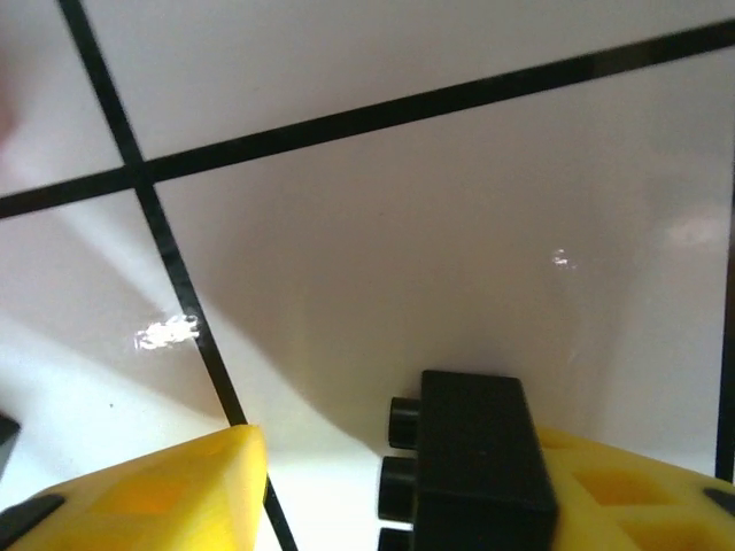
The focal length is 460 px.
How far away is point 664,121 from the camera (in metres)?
0.071

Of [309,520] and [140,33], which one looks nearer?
[140,33]

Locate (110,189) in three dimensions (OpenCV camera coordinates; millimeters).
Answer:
(-45, -16, 78)

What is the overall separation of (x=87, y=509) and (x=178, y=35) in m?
0.070

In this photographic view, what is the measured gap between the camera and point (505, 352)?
0.087 m

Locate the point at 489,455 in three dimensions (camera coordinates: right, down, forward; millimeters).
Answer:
(18, 26, 68)

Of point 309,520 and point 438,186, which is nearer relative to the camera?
point 438,186

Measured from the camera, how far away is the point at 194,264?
0.082 meters

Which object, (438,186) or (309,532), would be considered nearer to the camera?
(438,186)

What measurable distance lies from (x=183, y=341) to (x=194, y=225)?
0.024m

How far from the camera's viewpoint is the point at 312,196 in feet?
0.254

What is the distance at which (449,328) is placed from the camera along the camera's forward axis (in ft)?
0.283

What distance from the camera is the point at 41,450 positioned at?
0.327 feet

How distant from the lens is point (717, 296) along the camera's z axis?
0.267ft

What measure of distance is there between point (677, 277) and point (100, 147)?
10.3 cm

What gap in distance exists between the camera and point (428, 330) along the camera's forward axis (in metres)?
0.086

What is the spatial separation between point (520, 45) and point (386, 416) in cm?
7.2
